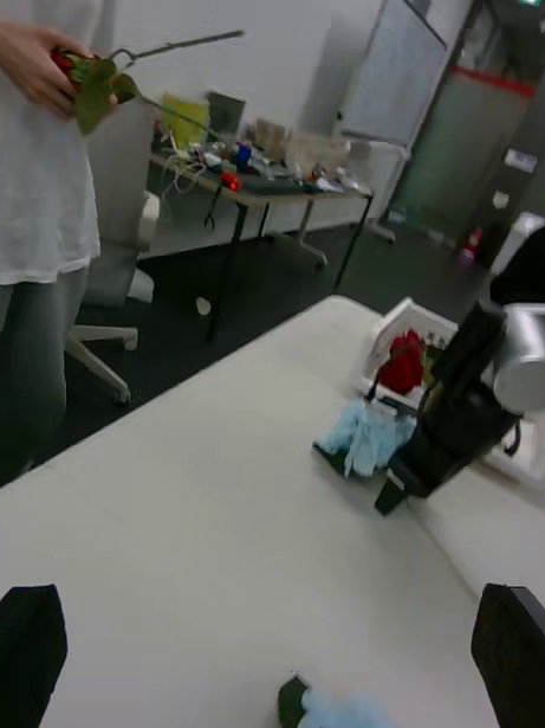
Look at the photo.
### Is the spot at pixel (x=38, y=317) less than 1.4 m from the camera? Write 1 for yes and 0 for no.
1

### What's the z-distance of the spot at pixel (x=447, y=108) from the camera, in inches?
approximately 204.7 in

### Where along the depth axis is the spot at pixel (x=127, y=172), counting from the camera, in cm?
approximately 150.1 cm

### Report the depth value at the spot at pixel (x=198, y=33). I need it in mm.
approximately 2148 mm

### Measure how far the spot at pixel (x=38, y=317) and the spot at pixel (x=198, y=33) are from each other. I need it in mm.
approximately 1873 mm

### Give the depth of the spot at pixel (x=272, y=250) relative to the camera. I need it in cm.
approximately 370.9 cm

